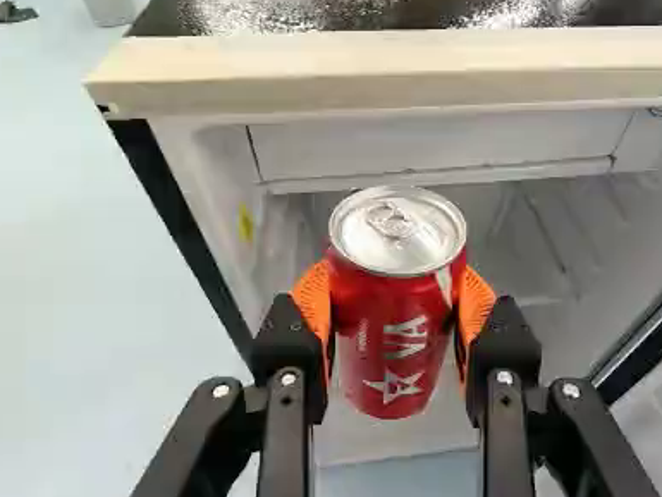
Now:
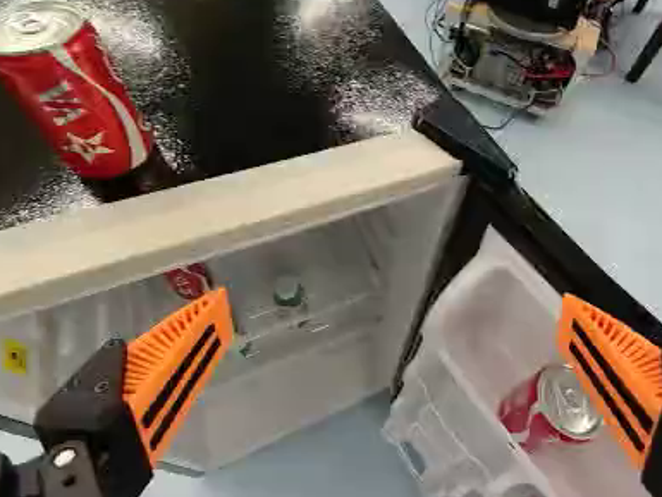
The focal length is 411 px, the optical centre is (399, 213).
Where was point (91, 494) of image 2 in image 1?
on the gripper
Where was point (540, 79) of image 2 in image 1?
out of view
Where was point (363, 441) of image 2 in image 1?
hidden
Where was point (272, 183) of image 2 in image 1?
[610, 43]
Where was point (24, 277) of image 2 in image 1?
[347, 72]
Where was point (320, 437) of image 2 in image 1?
[441, 470]
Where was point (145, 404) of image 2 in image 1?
moved
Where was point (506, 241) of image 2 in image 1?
out of view
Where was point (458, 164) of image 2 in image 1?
out of view
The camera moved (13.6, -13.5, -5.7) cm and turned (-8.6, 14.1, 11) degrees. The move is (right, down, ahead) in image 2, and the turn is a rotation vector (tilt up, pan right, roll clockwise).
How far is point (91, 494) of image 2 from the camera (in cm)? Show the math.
Same point in image 1: it moves with the camera, so can't triangulate
Depth ≈ 9.2 cm
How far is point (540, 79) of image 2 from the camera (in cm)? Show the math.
Same point in image 1: out of view, so can't triangulate
Depth ≈ 148.6 cm
